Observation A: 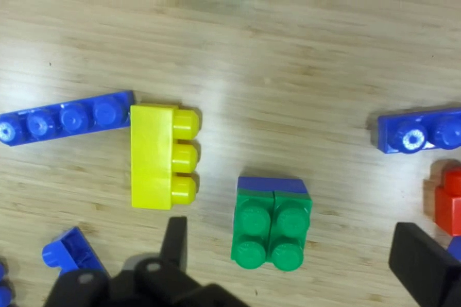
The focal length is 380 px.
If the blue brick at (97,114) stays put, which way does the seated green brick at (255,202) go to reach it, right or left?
left
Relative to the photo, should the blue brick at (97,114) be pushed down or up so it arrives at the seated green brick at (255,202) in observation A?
down
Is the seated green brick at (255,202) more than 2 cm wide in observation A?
yes
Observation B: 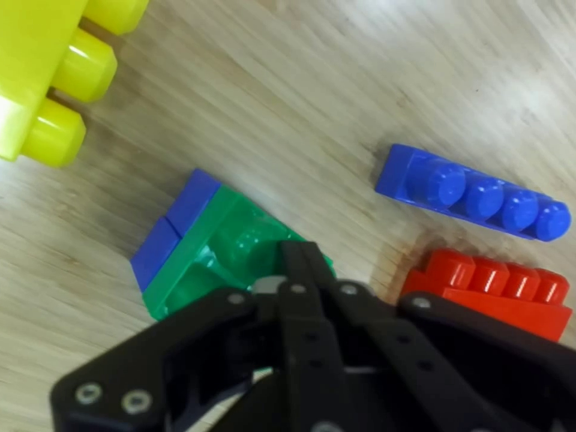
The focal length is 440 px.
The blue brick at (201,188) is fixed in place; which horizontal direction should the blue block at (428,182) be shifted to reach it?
left
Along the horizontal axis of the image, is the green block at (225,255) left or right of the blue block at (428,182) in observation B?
left
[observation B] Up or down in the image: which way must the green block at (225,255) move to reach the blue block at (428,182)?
up
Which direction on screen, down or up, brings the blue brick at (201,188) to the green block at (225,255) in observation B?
down
